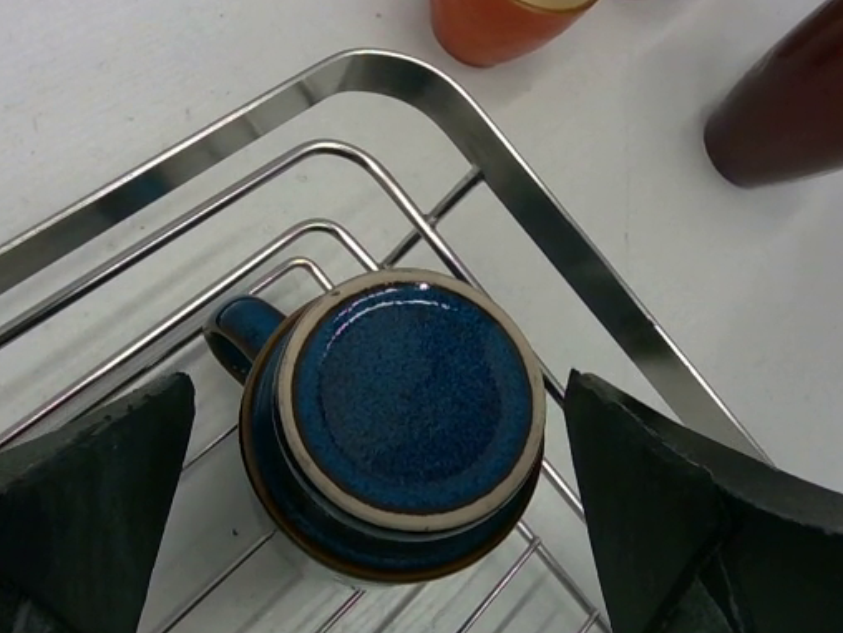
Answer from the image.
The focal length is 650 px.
Would nudging the dark brown mug at pixel 835,97 rightward in the camera's view give it more room from the blue mug at pixel 392,407?
Yes
Is it accurate to tell a viewer of this photo that the dark brown mug at pixel 835,97 sits on the right side of the blue mug at pixel 392,407?
Yes
